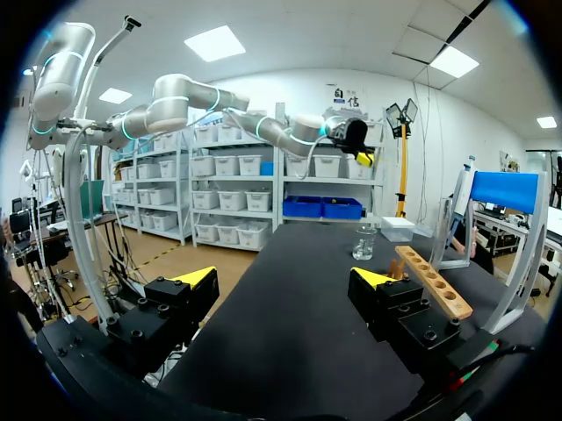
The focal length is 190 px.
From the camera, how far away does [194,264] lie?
72.47 inches

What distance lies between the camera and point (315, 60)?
1975mm

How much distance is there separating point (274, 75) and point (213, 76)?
1028 mm

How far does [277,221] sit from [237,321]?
181.1cm

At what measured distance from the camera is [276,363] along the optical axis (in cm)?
16.9

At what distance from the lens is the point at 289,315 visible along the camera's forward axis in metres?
0.269

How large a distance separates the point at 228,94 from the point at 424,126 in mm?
2804

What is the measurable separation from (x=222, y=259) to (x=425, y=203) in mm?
2886

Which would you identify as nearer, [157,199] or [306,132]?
[306,132]

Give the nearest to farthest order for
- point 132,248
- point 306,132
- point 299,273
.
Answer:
point 299,273, point 306,132, point 132,248

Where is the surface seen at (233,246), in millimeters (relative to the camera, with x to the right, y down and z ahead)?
(-636, 508, 2197)

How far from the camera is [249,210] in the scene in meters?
2.159

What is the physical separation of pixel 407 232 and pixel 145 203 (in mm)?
3334

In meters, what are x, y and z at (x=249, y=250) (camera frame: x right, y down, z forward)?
(-0.449, 0.586, 2.319)

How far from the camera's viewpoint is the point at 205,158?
6.682ft

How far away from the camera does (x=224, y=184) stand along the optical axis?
8.525 feet

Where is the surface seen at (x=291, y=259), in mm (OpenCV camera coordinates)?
(20, 148, 491)

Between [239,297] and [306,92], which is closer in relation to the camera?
[239,297]

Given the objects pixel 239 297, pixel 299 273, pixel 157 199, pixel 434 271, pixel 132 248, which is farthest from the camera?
pixel 157 199

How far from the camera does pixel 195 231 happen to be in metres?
2.305

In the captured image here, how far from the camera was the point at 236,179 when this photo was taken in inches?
82.18

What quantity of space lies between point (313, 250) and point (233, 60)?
8.921 ft

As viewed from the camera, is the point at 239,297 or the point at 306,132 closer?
the point at 239,297
